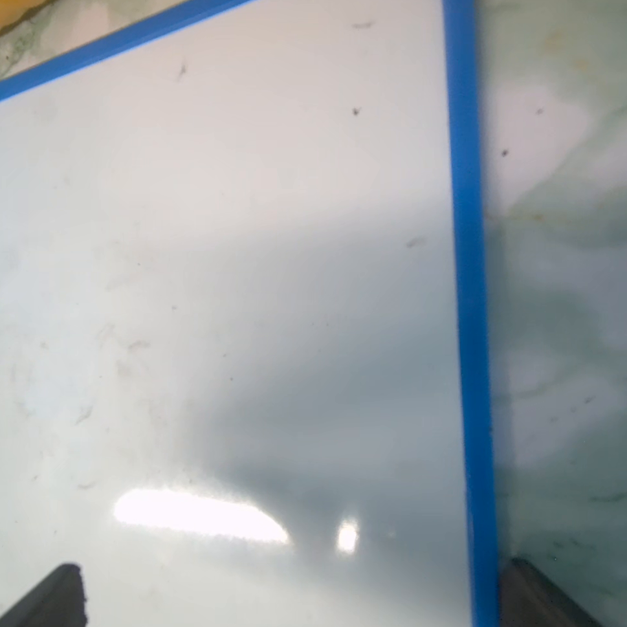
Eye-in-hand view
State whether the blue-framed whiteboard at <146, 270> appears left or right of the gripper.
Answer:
left
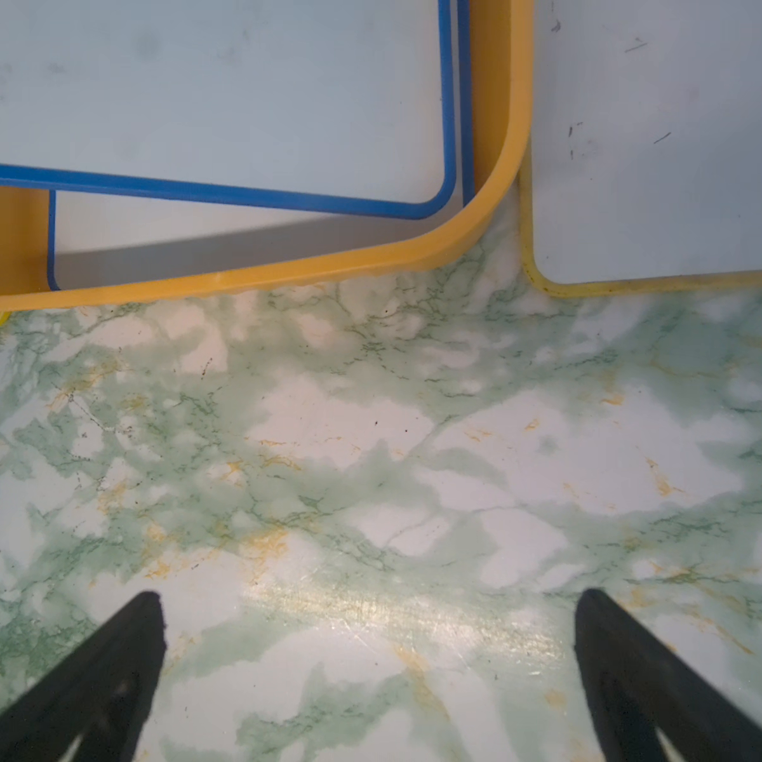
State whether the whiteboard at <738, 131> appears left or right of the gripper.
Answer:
right
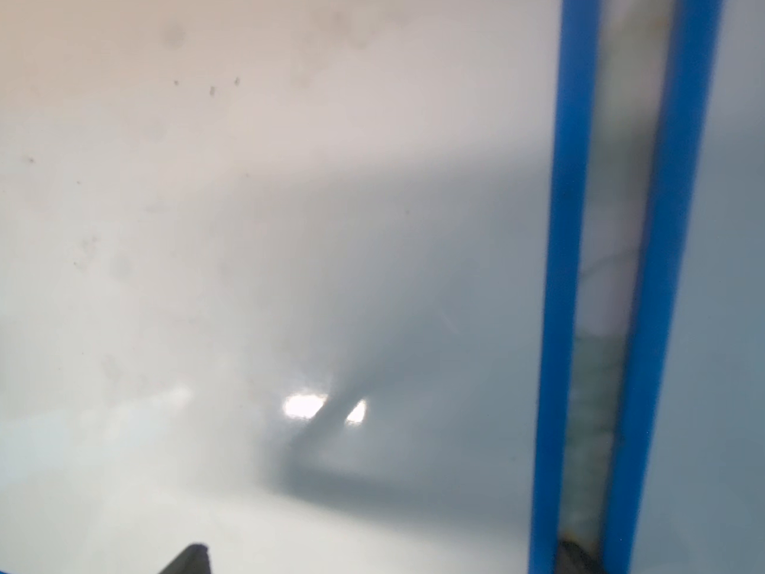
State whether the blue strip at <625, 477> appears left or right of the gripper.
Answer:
right
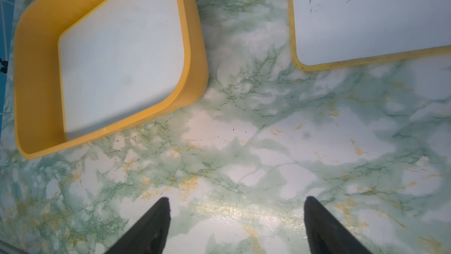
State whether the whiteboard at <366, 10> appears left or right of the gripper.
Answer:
right
